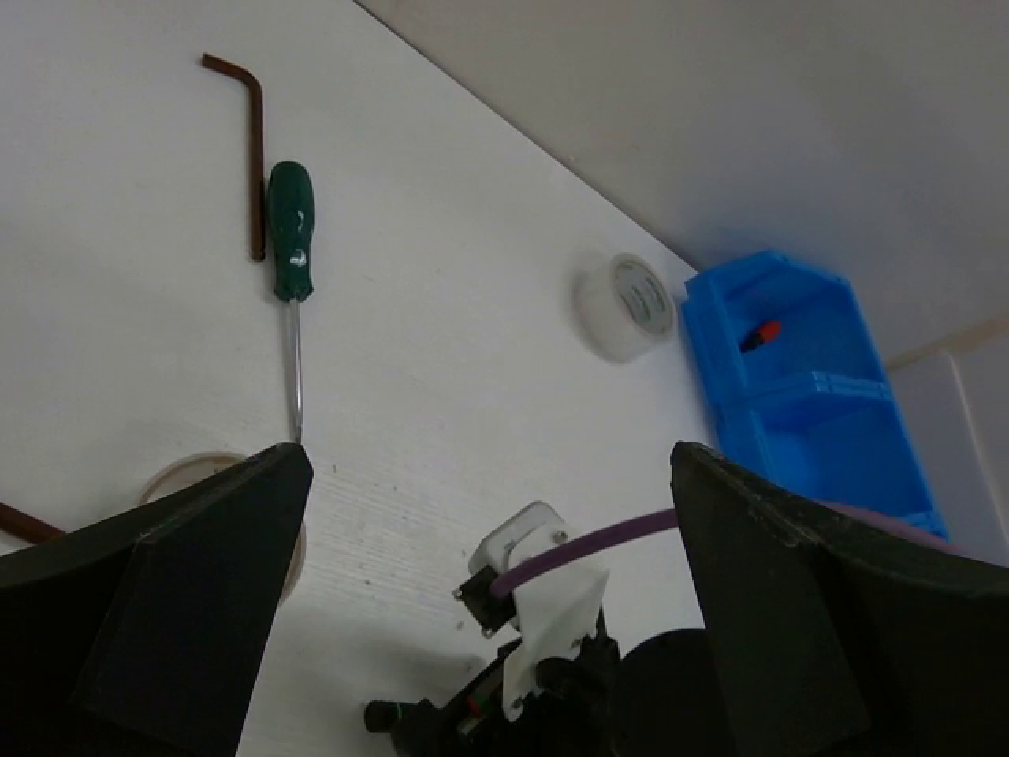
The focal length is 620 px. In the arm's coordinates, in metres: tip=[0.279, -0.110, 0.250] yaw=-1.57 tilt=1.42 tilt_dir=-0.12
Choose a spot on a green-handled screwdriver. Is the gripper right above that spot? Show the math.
Green-handled screwdriver: pixel (289, 193)
Where the gripper would land: (216, 596)
Error right in the picture ≈ -0.015 m (measured parallel to the ground, though from here the point appears right of the landing spot)
Error up in the picture ≈ 0.250 m
Picture right, in the arm's axes = (cos(yaw), sin(yaw)) = (cos(-1.57), sin(-1.57)) = (0.001, -1.000)
Picture up, in the arm's axes = (-sin(yaw), cos(yaw)) = (1.000, 0.001)
Move = error right × picture right + error up × picture up = -0.015 × (0.001, -1.000) + 0.250 × (1.000, 0.001) = (0.250, 0.015) m
Target = tip + move = (0.279, -0.110) + (0.250, 0.015) = (0.529, -0.095) m
Length of the move = √(0.250² + 0.015²) = 0.250 m
Lined up (within 0.02 m)? 0.250 ≥ 0.02, so no
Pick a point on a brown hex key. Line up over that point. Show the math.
Brown hex key: pixel (257, 169)
Where the gripper would land: (216, 596)
Error right in the picture ≈ -0.035 m (measured parallel to the ground, though from here the point appears right of the landing spot)
Error up in the picture ≈ 0.277 m
Picture right, in the arm's axes = (cos(yaw), sin(yaw)) = (cos(-1.57), sin(-1.57)) = (0.001, -1.000)
Picture up, in the arm's axes = (-sin(yaw), cos(yaw)) = (1.000, 0.001)
Move = error right × picture right + error up × picture up = -0.035 × (0.001, -1.000) + 0.277 × (1.000, 0.001) = (0.277, 0.035) m
Target = tip + move = (0.279, -0.110) + (0.277, 0.035) = (0.556, -0.075) m
Length of the move = √(0.277² + 0.035²) = 0.279 m
Lined up before the move (within 0.02 m)? 0.279 ≥ 0.02, so no
